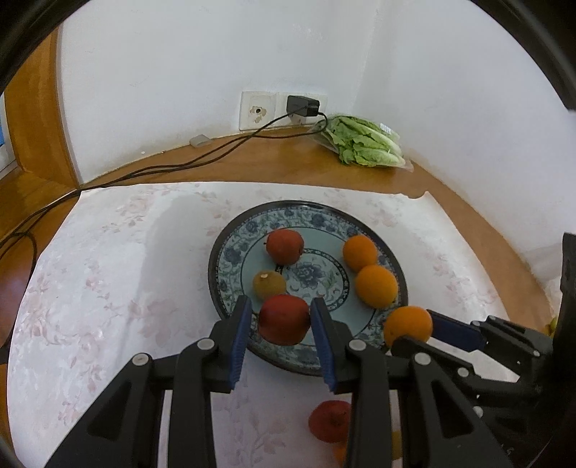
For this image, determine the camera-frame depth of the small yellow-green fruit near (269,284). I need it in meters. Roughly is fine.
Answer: 0.16
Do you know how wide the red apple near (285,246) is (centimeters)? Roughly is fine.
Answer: 3
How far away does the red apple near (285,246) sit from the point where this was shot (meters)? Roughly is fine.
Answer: 0.18
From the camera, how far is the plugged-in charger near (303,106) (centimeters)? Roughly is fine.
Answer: 40
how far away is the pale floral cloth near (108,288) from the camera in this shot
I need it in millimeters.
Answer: 149
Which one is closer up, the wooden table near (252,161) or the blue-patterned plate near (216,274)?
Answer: blue-patterned plate
